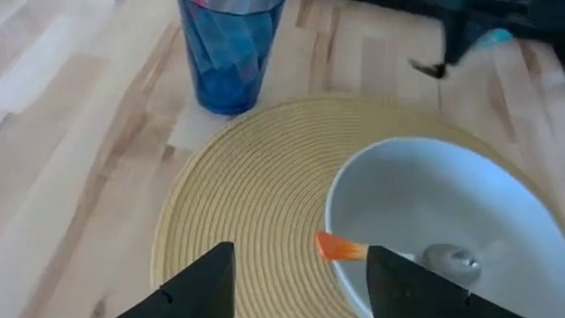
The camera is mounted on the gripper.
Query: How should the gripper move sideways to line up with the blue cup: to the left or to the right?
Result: left
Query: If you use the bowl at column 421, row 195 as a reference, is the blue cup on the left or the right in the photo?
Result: left
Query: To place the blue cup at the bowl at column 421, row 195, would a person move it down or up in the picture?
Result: down
